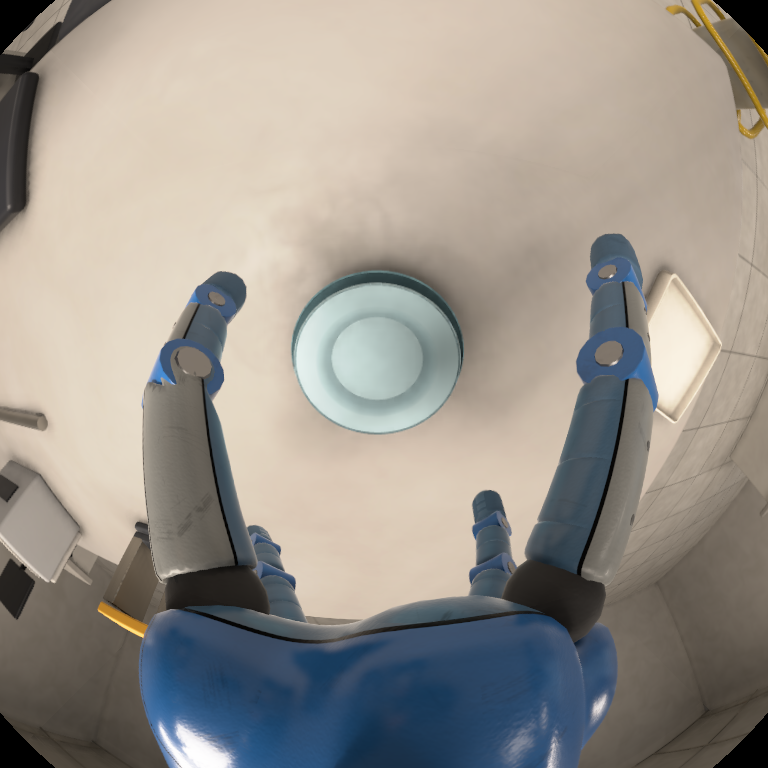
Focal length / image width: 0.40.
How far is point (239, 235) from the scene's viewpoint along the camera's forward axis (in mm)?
166

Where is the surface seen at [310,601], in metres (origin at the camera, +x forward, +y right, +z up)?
(0.441, -0.133, -0.392)

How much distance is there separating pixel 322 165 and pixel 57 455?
577 mm

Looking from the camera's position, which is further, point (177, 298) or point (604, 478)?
point (177, 298)

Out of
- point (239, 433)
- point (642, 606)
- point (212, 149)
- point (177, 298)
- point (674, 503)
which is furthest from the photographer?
point (642, 606)

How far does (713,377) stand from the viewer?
1.12 metres

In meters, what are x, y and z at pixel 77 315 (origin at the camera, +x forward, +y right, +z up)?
(0.182, -0.295, 0.066)

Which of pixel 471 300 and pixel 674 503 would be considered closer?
pixel 471 300

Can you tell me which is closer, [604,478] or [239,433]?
[604,478]

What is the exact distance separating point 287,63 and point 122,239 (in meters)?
0.17

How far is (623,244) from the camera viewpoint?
69 millimetres

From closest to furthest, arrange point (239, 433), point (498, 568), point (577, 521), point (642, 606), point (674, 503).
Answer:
point (577, 521) < point (498, 568) < point (239, 433) < point (674, 503) < point (642, 606)

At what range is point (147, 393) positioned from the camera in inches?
2.07

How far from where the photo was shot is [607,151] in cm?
12.9

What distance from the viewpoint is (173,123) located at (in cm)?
11.8

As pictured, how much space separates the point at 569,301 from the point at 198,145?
0.926ft

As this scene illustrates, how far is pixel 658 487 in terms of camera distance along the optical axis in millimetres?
1606

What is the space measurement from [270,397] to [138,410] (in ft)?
0.52

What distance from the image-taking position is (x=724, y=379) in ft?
3.71

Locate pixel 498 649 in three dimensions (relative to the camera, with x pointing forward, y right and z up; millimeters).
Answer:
(20, 11, -25)

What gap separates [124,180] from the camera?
5.23 inches

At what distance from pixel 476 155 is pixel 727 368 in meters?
2.43

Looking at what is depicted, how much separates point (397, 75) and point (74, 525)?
3.047 feet
